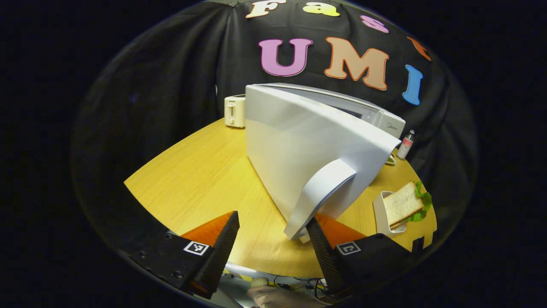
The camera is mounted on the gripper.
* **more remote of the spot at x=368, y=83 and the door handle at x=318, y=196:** the spot at x=368, y=83
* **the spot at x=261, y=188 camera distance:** 319 millimeters
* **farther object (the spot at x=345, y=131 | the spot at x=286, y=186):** the spot at x=286, y=186
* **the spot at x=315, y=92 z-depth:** 265 millimeters
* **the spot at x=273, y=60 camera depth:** 586 millimeters
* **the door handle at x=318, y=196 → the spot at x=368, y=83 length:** 728 millimeters
